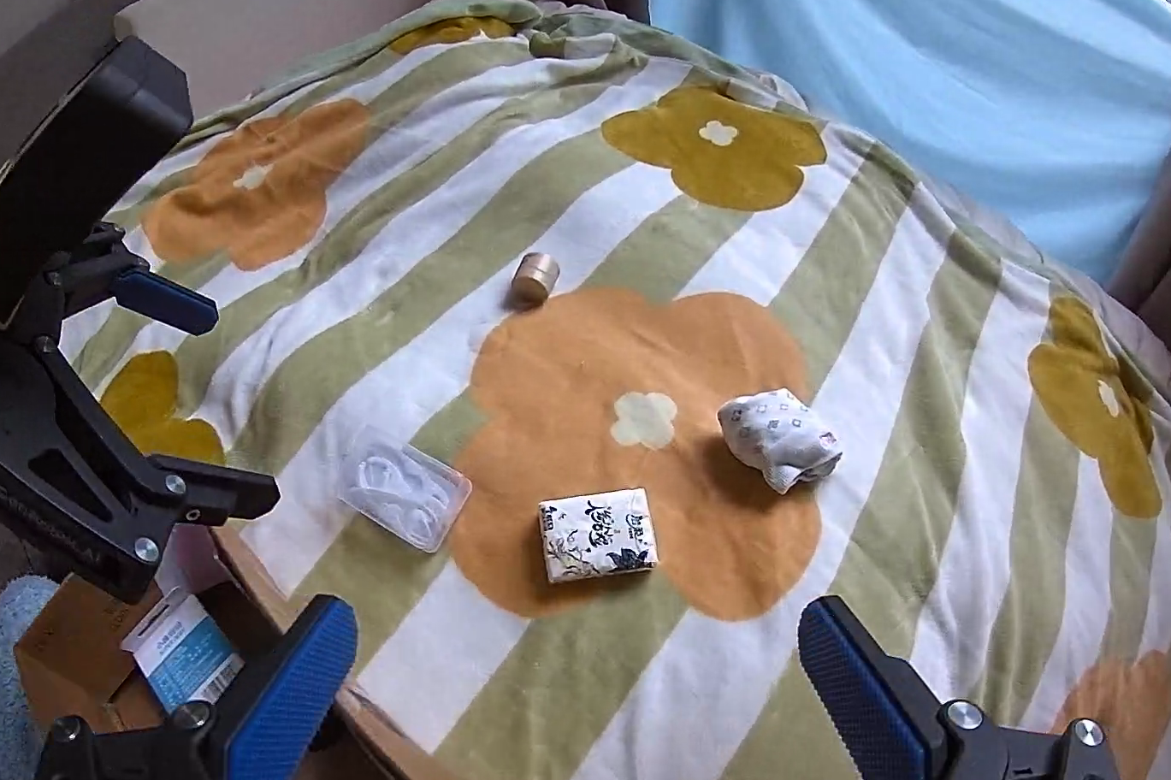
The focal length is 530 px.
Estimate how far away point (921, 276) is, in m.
0.436
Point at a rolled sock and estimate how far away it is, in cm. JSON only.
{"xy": [780, 439], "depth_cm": 30.0}
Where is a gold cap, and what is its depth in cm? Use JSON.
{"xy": [534, 278], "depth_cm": 39.5}
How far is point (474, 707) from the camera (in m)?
0.264
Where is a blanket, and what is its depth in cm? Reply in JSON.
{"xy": [960, 554], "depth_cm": 28.4}
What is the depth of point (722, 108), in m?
0.543
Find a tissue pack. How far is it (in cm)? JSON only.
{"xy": [598, 534], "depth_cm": 29.1}
